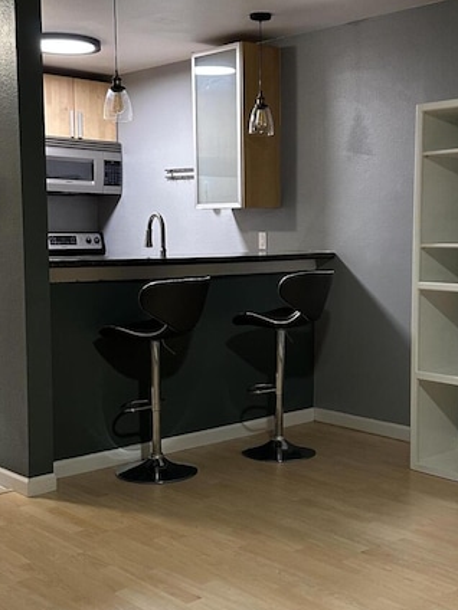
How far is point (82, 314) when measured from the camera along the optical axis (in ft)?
14.0

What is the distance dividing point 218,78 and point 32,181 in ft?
6.90

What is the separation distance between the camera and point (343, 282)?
17.1 ft

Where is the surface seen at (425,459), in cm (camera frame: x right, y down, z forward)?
(99, 78, 435)

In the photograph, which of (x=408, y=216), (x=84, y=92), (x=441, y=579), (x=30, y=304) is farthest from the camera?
(x=84, y=92)

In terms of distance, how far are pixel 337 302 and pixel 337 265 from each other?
8.9 inches

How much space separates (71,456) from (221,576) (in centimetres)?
147

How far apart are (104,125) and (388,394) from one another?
3.16 meters

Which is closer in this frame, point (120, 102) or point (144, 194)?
point (120, 102)

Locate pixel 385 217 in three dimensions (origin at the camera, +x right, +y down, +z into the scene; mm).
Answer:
(888, -494, 4939)

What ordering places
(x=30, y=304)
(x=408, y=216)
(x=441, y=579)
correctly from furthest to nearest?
(x=408, y=216), (x=30, y=304), (x=441, y=579)

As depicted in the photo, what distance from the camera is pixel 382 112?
194 inches

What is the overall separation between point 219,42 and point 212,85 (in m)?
0.29

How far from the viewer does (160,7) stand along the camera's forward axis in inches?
186

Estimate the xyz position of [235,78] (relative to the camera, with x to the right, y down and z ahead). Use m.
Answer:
(0.04, -1.40, 5.42)

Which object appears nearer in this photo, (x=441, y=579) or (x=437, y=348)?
(x=441, y=579)

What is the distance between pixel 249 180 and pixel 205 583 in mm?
2967

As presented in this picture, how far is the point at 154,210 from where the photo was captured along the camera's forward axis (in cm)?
653

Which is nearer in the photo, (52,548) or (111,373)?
(52,548)

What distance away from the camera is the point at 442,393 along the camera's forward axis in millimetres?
4420

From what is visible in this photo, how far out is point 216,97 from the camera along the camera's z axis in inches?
220

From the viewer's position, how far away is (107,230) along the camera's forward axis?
7.05 meters

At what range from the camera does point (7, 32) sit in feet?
12.6
